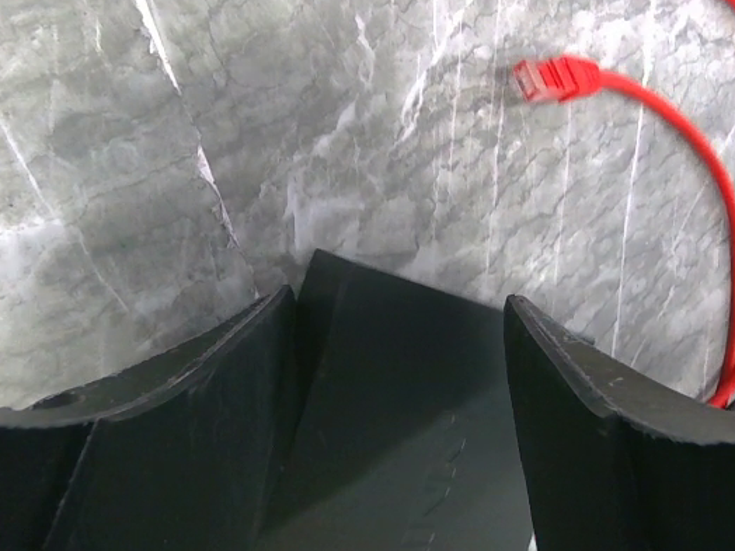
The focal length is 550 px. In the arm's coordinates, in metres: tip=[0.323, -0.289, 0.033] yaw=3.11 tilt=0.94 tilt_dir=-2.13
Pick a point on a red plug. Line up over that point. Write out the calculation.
Red plug: at (560, 79)
Where the gripper would land: (398, 305)
Gap right in the image: about 0.078 m
Gap up in the image: about 0.070 m
Image right, in the arm's axes = (cos(yaw), sin(yaw)) = (cos(3.11), sin(3.11)) = (-1.000, 0.032)
Image up, in the arm's axes = (-sin(yaw), cos(yaw)) = (-0.032, -1.000)
Move = gap right * image right + gap up * image up = 0.078 * (-1.000, 0.032) + 0.070 * (-0.032, -1.000) = (-0.080, -0.068) m
New position = tip + move = (0.323, -0.289) + (-0.080, -0.068) = (0.243, -0.357) m
Length of the move = sqrt((-0.080)^2 + (-0.068)^2) = 0.105 m
Lined up already (within 0.02 m)? 0.105 >= 0.02, so no
